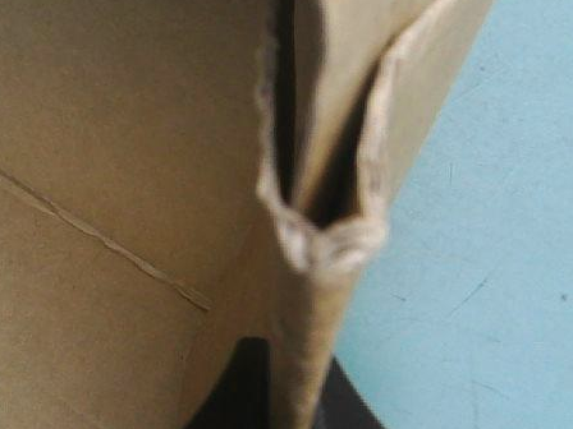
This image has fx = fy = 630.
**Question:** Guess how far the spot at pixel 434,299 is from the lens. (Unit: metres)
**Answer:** 0.294 metres

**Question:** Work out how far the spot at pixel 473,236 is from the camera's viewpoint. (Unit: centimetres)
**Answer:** 29.9 centimetres

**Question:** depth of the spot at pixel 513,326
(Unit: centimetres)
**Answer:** 29.2 centimetres

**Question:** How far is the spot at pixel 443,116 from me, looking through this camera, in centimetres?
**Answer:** 30.9 centimetres

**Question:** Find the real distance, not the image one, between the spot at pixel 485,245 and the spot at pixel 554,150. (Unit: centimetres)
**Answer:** 5.8 centimetres

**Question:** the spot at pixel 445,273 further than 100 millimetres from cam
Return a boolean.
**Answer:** true

